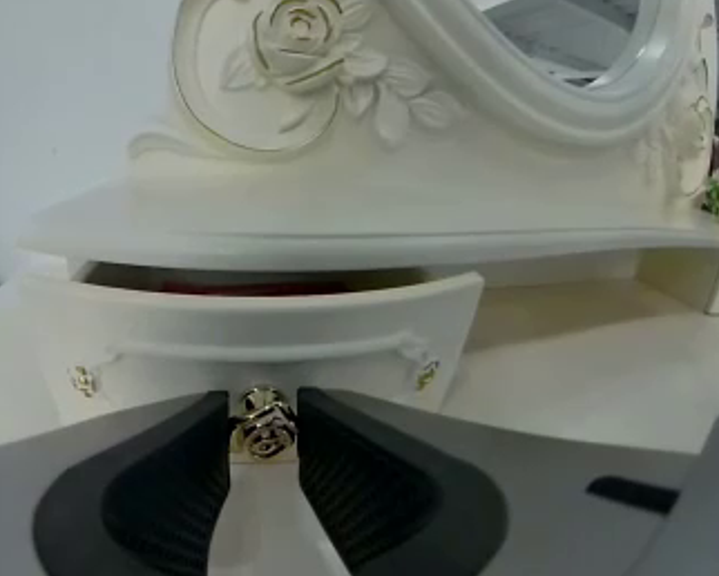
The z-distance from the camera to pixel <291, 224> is 0.118 metres.
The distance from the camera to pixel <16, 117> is 0.157 metres.
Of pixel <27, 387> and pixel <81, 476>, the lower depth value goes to pixel <81, 476>.
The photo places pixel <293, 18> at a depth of 0.162 metres.
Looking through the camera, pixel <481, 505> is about 0.058 metres away.
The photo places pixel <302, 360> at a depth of 0.110 metres.
